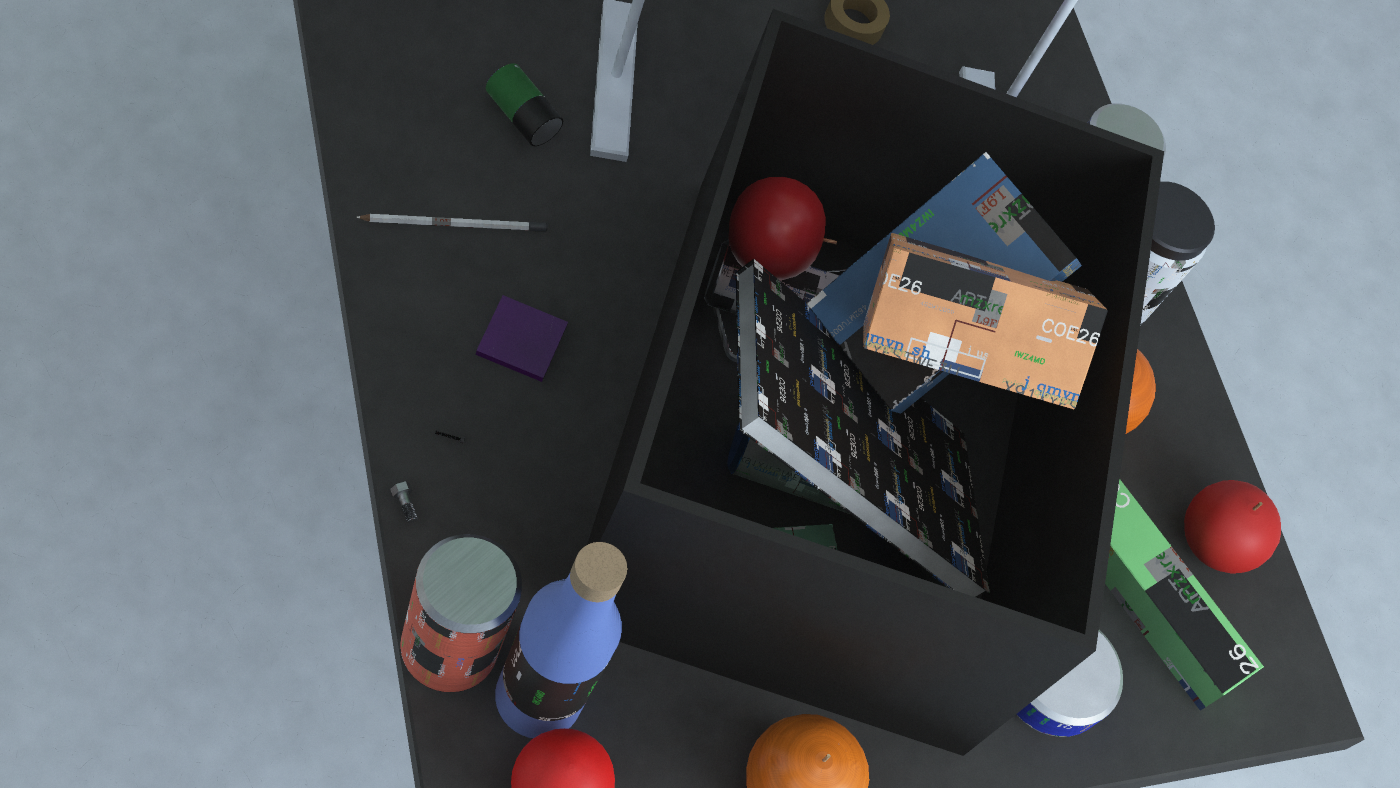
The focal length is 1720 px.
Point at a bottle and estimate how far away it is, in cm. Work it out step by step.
Pixel: (563, 644)
Opposite edges: (523, 618), (608, 660)
Apparent size = √((608 − 523)² + (660 − 618)²) = 95 px
Real size ≈ 5.7 cm
Depth = focal length × real size / apparent size = 1720 × 5.7 / 95 = 103.2 cm
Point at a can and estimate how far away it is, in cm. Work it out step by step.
Pixel: (460, 612)
Opposite edges: (411, 594), (507, 631)
Apparent size = √((507 − 411)² + (631 − 594)²) = 103 px
Real size ≈ 6.4 cm
Depth = focal length × real size / apparent size = 1720 × 6.4 / 103 = 106.9 cm
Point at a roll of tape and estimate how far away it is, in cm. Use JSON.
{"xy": [854, 28], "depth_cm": 150.0}
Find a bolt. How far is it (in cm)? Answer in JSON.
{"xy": [405, 500], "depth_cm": 120.3}
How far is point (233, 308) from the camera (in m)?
2.015
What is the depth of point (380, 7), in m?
1.414
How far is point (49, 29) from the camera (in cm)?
213.7
